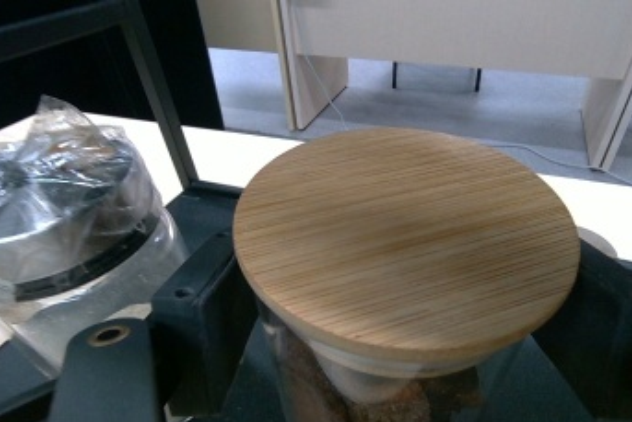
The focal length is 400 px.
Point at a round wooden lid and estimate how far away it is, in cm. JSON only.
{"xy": [404, 234], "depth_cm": 6.4}
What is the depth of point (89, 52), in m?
1.01
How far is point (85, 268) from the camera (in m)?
0.11
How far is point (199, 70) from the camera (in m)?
1.17
